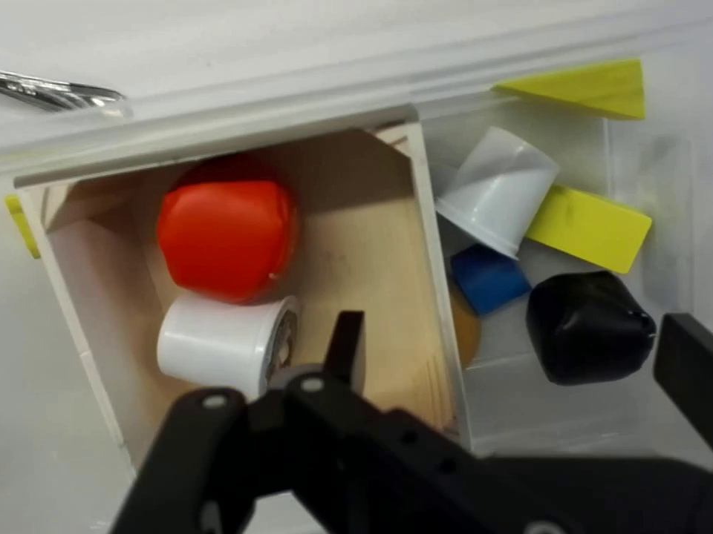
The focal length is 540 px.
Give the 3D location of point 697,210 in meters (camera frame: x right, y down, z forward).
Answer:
(0.153, -0.026, 0.233)

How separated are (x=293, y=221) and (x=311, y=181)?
0.109 ft

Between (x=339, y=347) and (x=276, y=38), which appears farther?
(x=276, y=38)

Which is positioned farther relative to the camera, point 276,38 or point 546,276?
point 546,276

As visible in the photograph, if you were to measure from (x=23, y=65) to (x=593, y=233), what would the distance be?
0.275 metres

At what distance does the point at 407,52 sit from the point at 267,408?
19.0 cm

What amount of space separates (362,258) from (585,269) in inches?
4.73

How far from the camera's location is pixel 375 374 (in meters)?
0.261

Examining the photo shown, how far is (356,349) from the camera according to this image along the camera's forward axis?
13.5 cm

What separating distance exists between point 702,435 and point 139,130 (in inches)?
7.15

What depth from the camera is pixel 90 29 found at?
0.840ft

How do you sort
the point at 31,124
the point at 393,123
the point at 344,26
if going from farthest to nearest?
the point at 31,124, the point at 344,26, the point at 393,123

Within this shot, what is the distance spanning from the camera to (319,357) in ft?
0.845

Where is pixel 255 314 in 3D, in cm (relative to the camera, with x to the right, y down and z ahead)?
(-4.0, 1.9, 22.0)

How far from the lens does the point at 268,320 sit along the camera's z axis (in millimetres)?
218

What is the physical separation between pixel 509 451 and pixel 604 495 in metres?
0.264

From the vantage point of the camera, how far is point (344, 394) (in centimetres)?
11.3

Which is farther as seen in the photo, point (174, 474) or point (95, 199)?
point (95, 199)

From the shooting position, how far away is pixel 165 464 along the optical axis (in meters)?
0.094

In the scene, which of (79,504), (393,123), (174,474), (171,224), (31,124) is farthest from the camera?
(79,504)

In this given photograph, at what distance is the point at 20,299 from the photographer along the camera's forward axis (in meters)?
0.304

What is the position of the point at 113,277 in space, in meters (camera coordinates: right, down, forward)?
(-0.094, 0.004, 0.221)

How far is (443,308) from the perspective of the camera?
0.196m
